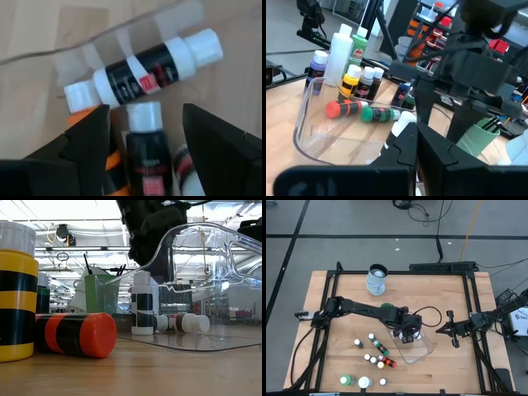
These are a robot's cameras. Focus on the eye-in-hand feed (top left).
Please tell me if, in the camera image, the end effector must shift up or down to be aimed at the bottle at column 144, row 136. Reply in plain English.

In the wrist camera frame, the gripper points at the bottle at column 144, row 136 by going down.

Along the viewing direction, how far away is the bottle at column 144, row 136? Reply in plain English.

Looking through the camera, the bottle at column 144, row 136 is about 15.9 cm away.

